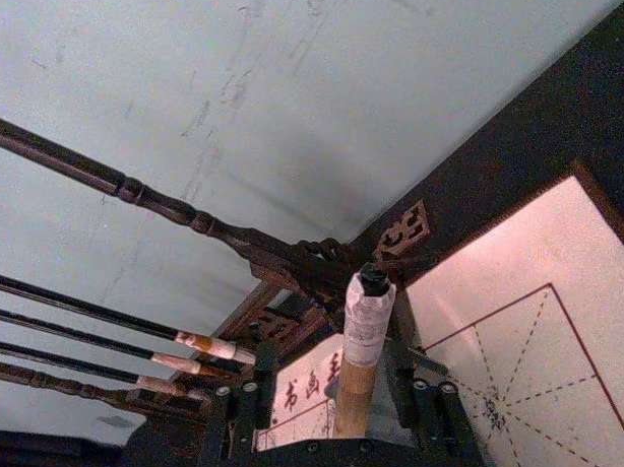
- I'd like the distance from the camera to the surface at x=217, y=182.
- The depth at the surface at x=217, y=182 is 35.3 centimetres.
- Tell me: the surface at x=53, y=350 or the surface at x=529, y=204, which is nearer the camera?
- Looking at the surface at x=53, y=350 and the surface at x=529, y=204, what sits nearer the lens is the surface at x=529, y=204.
- How far does the surface at x=522, y=105 sit from the surface at x=53, y=350?
- The actual distance between the surface at x=53, y=350 and the surface at x=522, y=105 is close to 66.0 centimetres.
- Along the viewing direction, how far away is the surface at x=522, y=105?
- Looking through the camera, the surface at x=522, y=105 is about 28.2 centimetres away.
- depth of the surface at x=127, y=349
- The camera sees the surface at x=127, y=349 at a depth of 29.9 centimetres.
- For my depth test, please say which of the surface at x=452, y=420 and the surface at x=317, y=53 is the farther object.
- Checking the surface at x=452, y=420 against the surface at x=317, y=53, the farther from the camera turns out to be the surface at x=317, y=53.
